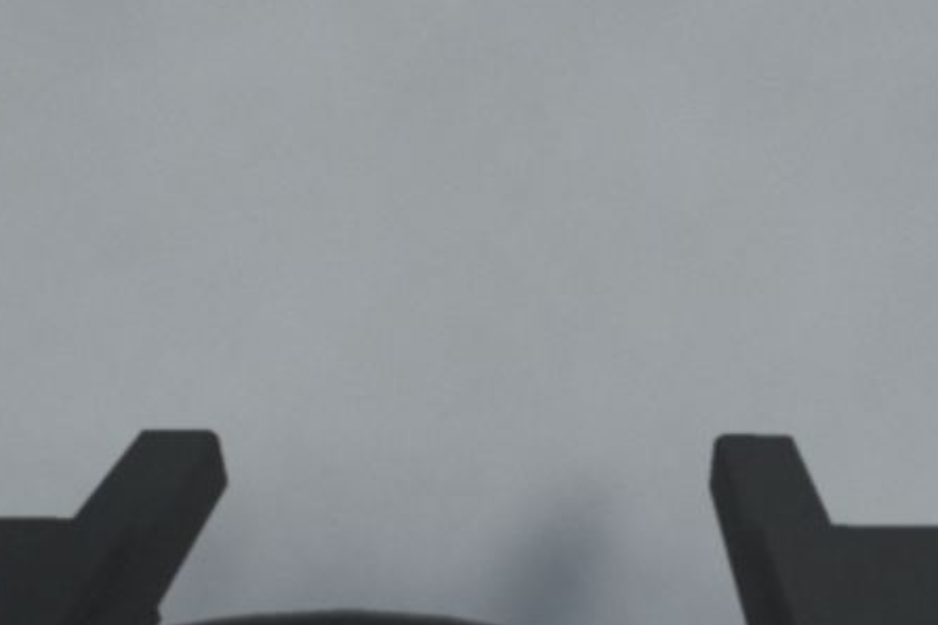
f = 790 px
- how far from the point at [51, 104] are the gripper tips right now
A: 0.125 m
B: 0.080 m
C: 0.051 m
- B
